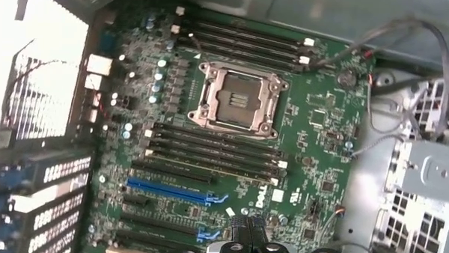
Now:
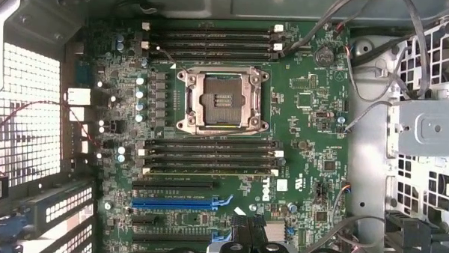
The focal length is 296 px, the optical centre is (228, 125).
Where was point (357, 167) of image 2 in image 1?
[353, 194]
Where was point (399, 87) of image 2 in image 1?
[411, 126]
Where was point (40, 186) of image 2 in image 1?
[43, 144]
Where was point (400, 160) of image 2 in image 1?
[397, 196]
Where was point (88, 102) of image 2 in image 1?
[107, 73]
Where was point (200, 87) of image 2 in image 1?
[220, 83]
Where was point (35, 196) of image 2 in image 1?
[37, 153]
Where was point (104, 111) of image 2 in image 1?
[119, 85]
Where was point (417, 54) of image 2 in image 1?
[436, 97]
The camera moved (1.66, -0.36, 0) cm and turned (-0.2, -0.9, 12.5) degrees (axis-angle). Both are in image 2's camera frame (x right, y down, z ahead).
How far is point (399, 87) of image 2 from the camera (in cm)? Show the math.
Match in image 1: (411, 126)
Lens distortion: small
Corrected for the turn = (411, 126) rotated by (0.2, 0.9, -12.5) degrees = (413, 84)
Disparity in x = 413 − 399 = 14 px
Pixels from centre = 413 − 228 = 185 px
Depth = (focal length × move right − pixels from centre × move ahead) ÷ disparity = (296 × 1.66 − 185 × 0) ÷ 14 = (491.36 − 0) ÷ 14 = 491.36 ÷ 14 = 35.1 cm
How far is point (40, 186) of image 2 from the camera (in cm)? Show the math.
Match in image 1: (43, 144)
Lens distortion: small
Corrected for the turn = (43, 144) rotated by (0.2, 0.9, -12.5) degrees = (58, 181)
Disparity in x = 58 − 40 = 18 px
Pixels from centre = 58 − 228 = -170 px
Depth = (focal length × move right − pixels from centre × move ahead) ÷ disparity = (296 × 1.66 − (-170) × 0) ÷ 18 = (491.36 − 0) ÷ 18 = 491.36 ÷ 18 = 27.3 cm
